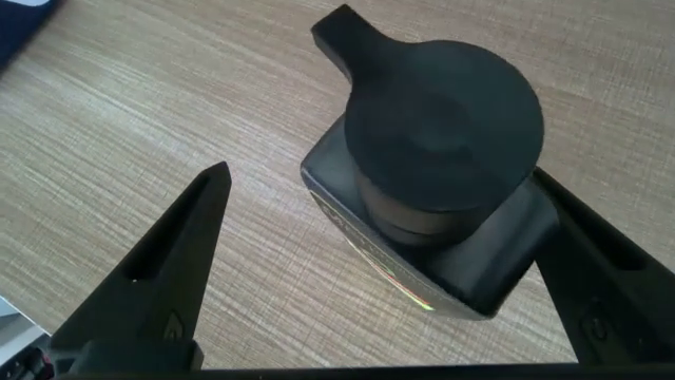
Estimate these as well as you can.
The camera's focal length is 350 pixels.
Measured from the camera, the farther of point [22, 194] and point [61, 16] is point [61, 16].
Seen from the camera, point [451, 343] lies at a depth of 182 millimeters.
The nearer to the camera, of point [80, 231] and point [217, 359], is point [217, 359].
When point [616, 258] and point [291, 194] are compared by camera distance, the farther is point [291, 194].
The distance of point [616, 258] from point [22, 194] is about 328 millimeters.
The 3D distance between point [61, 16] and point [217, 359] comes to 307 millimeters.
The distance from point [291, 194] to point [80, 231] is 143 millimeters.
